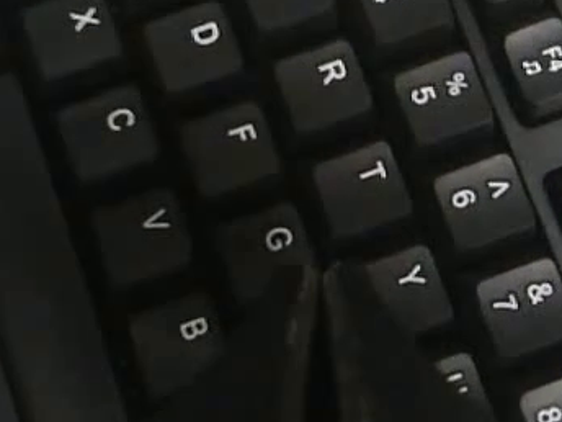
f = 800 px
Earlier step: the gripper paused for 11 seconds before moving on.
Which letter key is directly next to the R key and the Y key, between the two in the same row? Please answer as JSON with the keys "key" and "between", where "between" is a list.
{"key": "T", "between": ["R", "Y"]}

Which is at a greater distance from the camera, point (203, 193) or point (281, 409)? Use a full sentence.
As for point (203, 193) and point (281, 409), the farther away is point (203, 193).

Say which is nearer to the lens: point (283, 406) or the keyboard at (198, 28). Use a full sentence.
Checking point (283, 406) against the keyboard at (198, 28), the one with less depth is point (283, 406).

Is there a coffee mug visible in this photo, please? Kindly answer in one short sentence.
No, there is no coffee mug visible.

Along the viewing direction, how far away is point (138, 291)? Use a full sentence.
In camera coordinates, point (138, 291) has a depth of 5.4 inches.

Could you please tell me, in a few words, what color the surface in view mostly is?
Mostly black

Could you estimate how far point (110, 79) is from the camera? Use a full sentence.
In this image, the depth of point (110, 79) is roughly 5.5 inches.

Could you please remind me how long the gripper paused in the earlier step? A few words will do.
11 seconds

